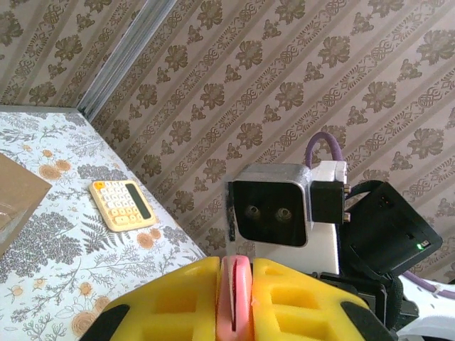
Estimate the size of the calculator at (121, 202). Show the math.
Actual span ≈ 12.5 cm
Edges: (111, 181), (135, 229)
Apparent span = √((135 - 111)² + (229 - 181)²) = 54 px
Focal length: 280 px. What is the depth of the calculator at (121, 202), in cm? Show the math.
Distance = focal length · actual span / apparent span = 280 · 12.5 / 54 = 64.8 cm
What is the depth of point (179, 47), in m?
0.72
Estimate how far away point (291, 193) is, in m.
0.14
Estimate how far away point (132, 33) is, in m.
0.72
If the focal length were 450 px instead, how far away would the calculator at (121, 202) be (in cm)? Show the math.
Distance = focal length · actual span / apparent span = 450 · 12.5 / 54 = 104.2 cm
